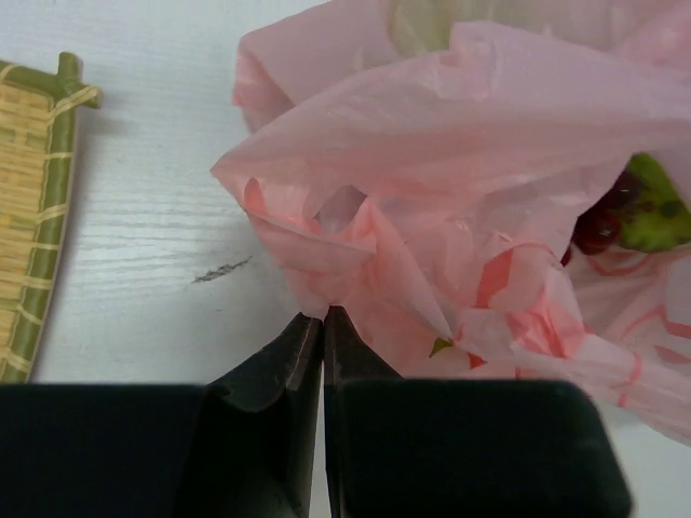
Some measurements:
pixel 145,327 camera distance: 8 in
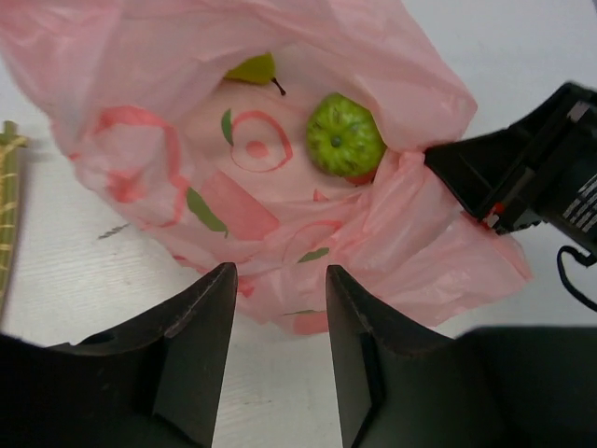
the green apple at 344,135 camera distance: 12 in
